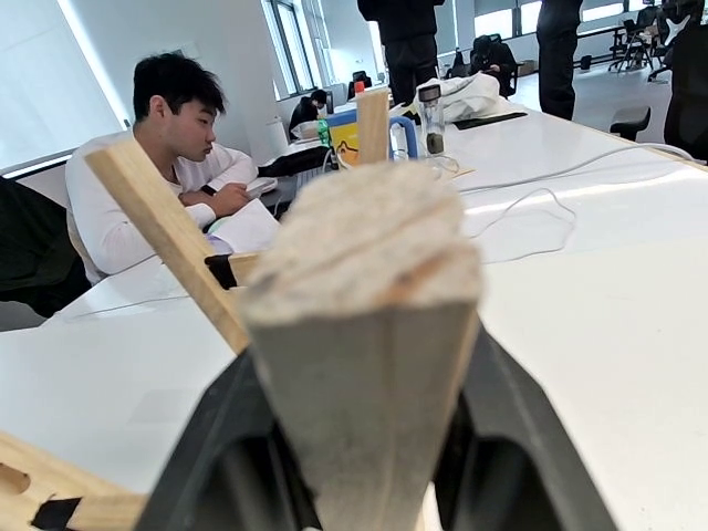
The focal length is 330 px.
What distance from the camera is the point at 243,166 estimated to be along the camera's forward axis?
1.268 m

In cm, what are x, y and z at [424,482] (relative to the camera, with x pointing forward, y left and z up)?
(6.4, -1.2, -3.8)

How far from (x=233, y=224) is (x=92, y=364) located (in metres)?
0.310

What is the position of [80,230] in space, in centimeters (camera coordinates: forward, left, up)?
(78.1, 65.1, 11.7)

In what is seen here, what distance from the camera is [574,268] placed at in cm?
39.7

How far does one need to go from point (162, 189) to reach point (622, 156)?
824 millimetres

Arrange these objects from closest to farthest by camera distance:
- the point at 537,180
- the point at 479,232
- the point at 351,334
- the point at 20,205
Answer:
the point at 351,334 < the point at 479,232 < the point at 537,180 < the point at 20,205

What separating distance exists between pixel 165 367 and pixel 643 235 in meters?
0.620

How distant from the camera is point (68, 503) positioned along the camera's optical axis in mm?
110

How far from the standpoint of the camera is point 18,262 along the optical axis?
1059 millimetres

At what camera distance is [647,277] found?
1.162ft

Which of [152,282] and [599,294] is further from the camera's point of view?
[152,282]

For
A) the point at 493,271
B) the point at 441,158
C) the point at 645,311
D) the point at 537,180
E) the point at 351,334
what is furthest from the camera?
the point at 441,158

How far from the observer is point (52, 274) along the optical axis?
1.087m

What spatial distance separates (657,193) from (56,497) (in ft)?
2.332

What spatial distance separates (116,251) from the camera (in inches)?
29.44

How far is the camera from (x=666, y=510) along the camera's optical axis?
0.612ft

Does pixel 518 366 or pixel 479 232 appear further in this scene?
pixel 479 232

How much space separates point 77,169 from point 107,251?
0.850ft

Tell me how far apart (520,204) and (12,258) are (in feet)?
4.776

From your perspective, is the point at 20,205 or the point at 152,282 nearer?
the point at 152,282

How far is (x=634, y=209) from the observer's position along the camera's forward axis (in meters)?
0.480

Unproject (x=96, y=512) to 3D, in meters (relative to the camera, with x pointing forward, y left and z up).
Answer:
(0.106, 0.084, -0.074)
